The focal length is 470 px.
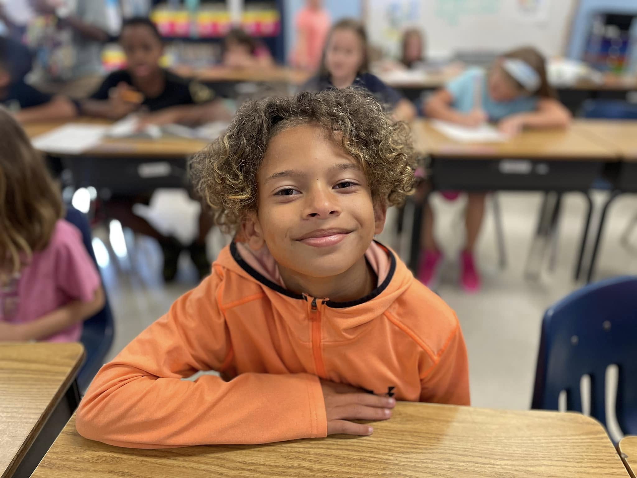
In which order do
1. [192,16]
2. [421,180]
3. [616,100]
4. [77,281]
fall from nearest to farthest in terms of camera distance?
[77,281]
[421,180]
[616,100]
[192,16]

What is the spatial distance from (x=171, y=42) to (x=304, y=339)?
17.0 feet

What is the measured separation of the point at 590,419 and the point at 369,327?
0.36 m

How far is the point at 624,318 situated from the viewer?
3.19 feet

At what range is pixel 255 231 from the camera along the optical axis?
77 centimetres

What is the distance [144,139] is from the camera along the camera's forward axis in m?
2.14

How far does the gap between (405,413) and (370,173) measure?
37 centimetres

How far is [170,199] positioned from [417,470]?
3.15 metres

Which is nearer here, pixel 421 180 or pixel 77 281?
pixel 77 281

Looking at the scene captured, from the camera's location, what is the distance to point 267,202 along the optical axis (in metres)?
0.68

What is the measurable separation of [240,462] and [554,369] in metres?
0.63

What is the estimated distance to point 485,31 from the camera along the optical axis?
5.28 metres

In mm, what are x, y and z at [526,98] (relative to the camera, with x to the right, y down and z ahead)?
(1082, -728, 2467)

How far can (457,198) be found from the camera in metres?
2.45

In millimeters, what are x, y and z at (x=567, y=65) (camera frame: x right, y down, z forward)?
(2209, -1543, 4219)

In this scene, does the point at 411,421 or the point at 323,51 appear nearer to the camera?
the point at 411,421

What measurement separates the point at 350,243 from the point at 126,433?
0.41m

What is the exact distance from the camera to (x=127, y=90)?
252 cm

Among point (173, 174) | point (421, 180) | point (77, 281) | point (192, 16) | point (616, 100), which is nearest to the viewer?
point (77, 281)

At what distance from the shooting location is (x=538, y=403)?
94 cm

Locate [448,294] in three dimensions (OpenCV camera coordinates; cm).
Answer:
(65, 28, 236)

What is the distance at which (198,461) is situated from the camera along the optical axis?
0.64 meters

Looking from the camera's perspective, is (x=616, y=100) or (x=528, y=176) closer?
(x=528, y=176)
